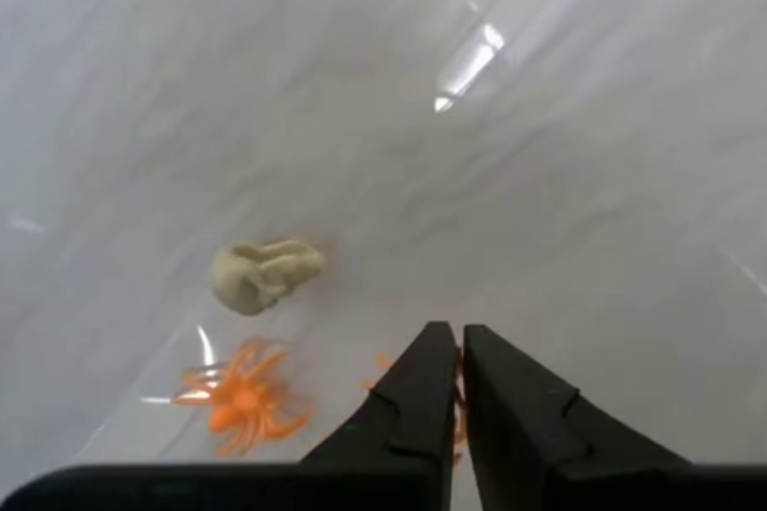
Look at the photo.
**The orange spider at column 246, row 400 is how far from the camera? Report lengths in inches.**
Looks like 5.7in.

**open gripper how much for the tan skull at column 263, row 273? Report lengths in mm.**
About 15mm across.

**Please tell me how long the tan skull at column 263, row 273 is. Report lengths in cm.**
My estimate is 2.4cm.

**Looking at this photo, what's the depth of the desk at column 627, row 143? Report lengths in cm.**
Approximately 13.3cm.

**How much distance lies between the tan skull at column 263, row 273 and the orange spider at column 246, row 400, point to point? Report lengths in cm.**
Straight line: 3.8cm.

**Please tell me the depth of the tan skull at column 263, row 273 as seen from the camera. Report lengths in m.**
Estimated at 0.130m.

